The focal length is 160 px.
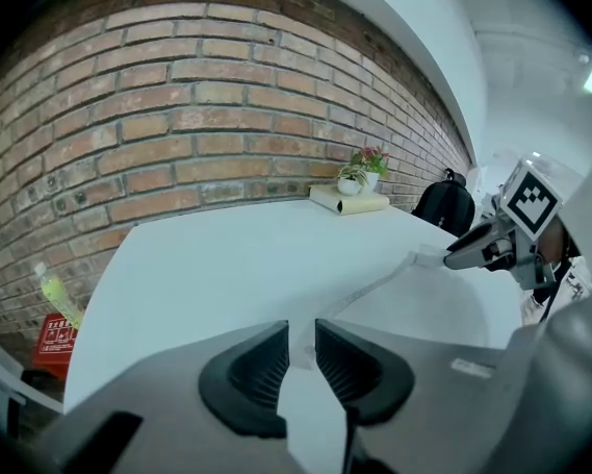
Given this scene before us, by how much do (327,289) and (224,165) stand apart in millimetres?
352

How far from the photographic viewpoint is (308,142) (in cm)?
41.5

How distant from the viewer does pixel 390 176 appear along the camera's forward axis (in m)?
0.675

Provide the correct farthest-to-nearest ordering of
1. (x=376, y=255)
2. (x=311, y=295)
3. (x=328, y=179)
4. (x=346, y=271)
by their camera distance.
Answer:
1. (x=328, y=179)
2. (x=376, y=255)
3. (x=346, y=271)
4. (x=311, y=295)

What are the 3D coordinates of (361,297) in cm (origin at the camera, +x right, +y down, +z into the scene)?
(8.1, 7.4, 17.7)

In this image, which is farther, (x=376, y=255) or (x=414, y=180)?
(x=414, y=180)

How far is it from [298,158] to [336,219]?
20.8 centimetres

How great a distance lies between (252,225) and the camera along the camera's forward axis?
0.312 m

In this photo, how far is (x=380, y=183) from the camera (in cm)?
65.7

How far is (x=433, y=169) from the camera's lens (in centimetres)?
91.1

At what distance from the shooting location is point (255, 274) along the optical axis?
0.197 metres

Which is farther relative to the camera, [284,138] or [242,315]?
[284,138]

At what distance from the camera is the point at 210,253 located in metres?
0.224

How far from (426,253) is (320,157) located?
388mm

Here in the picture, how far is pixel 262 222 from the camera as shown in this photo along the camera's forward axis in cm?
32.9

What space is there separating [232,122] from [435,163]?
4.471 ft

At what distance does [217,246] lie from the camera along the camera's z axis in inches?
9.51

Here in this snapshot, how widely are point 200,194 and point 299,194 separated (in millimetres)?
279

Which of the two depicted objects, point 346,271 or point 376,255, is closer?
point 346,271

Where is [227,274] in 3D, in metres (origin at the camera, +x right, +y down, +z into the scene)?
(-0.089, 0.048, 0.191)

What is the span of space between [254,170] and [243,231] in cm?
18.7

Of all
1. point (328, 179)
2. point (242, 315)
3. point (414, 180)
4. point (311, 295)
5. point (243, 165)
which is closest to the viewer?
point (242, 315)

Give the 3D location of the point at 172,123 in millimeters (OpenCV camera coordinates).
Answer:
(-260, -243, 241)
